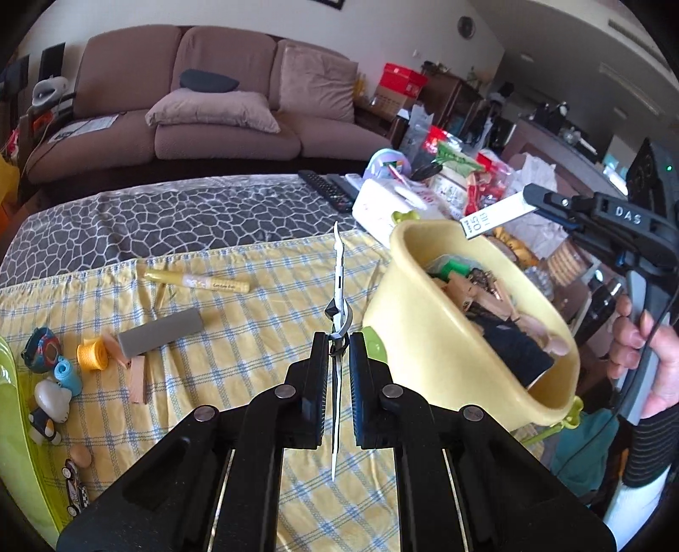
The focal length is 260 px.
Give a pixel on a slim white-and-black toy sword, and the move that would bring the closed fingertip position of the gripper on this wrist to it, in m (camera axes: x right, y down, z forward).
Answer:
[338, 306], offset (0.001, -0.018, 0.001)

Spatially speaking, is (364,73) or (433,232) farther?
(364,73)

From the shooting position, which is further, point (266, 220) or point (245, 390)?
point (266, 220)

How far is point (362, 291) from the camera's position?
39.8cm

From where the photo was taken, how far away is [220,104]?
74.3 centimetres

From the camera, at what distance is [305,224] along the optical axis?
0.489 metres

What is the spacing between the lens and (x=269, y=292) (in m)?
0.342

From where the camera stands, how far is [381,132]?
4.803 ft

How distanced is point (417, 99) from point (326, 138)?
57.76 inches

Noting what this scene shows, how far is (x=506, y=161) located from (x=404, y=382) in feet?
6.727

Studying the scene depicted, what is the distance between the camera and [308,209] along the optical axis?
53.7 centimetres

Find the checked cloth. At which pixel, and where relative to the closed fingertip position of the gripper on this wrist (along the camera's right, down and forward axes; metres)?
[238,340], offset (-0.112, 0.040, 0.145)

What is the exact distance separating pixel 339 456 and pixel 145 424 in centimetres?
19.1

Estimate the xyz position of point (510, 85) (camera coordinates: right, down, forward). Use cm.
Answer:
(236.5, -256.7, 229.1)

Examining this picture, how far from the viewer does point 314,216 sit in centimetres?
52.1

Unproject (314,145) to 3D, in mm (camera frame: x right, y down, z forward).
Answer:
(-109, -593, 1113)

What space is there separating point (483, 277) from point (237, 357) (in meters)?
0.295

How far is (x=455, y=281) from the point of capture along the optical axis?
0.247 m

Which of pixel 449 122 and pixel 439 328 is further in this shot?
pixel 449 122
